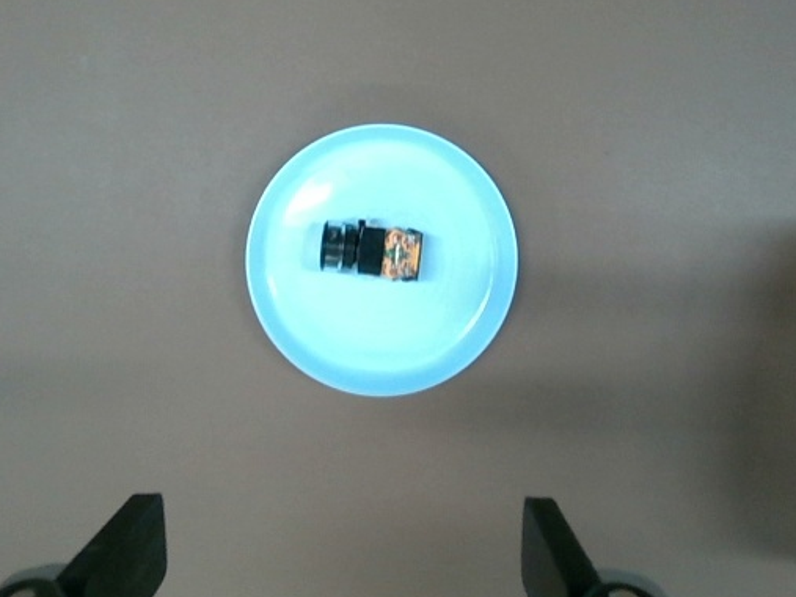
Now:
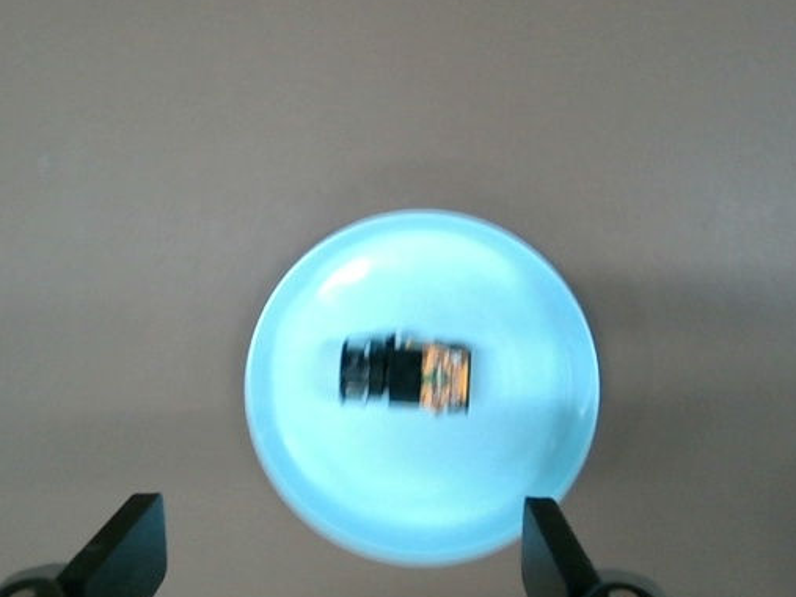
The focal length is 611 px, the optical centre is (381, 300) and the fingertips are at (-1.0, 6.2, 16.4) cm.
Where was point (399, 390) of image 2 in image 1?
[365, 264]
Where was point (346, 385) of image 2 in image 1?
[325, 256]
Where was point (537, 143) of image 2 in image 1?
[487, 79]
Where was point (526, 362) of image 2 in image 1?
[464, 247]
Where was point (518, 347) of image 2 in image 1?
[459, 236]
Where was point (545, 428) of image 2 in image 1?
[475, 297]
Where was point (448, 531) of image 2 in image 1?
[398, 373]
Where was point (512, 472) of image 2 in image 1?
[450, 330]
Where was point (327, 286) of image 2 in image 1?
[313, 180]
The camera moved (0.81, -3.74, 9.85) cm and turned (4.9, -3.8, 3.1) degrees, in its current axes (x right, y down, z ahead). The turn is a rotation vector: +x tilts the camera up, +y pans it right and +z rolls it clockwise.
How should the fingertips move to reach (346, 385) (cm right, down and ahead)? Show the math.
In image 1: (325, 256)
Lens distortion: small
With the camera's turn undone = (325, 256) rotated by (-4.9, 3.8, -3.1) degrees = (365, 310)
Disparity in y = 310 - 385 = -75 px
Pixels from centre = 310 - 300 = 10 px
Depth = (focal length * move down - pixels from centre * move ahead) / disparity = (611 * (-3.74) - 10 * 9.85) / (-75) = (-2285.14 - 98.5) / (-75) = -2383.64 / (-75) = 31.8 cm
Right of the camera = (x - centre x) * depth / focal length = (346 - 381) * 31.8 / 611 = -1.8 cm
Down from the camera = (y - centre y) * depth / focal length = (385 - 300) * 31.8 / 611 = 4.4 cm
Offset = (right, down, depth) - fingertips = (-1.8, 4.4, 31.8) - (-1.0, 6.2, 16.4) = (-0.8, -1.8, 15.4) cm
Is that point where the fingertips would close? no
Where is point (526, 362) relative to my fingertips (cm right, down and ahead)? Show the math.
In image 1: (464, 247)
Lens distortion: small
With the camera's turn undone = (464, 247) rotated by (-4.9, 3.8, -3.1) degrees = (504, 294)
Disparity in y = 294 - 362 = -68 px
Pixels from centre = 294 - 300 = -6 px
Depth = (focal length * move down - pixels from centre * move ahead) / disparity = (611 * (-3.74) - (-6) * 9.85) / (-68) = (-2285.14 - (-59.1)) / (-68) = -2226.04 / (-68) = 32.7 cm
Right of the camera = (x - centre x) * depth / focal length = (526 - 381) * 32.7 / 611 = 7.8 cm
Down from the camera = (y - centre y) * depth / focal length = (362 - 300) * 32.7 / 611 = 3.3 cm
Offset = (right, down, depth) - fingertips = (7.8, 3.3, 32.7) - (-1.0, 6.2, 16.4) = (8.8, -2.9, 16.3) cm
Is that point where the fingertips would close? no
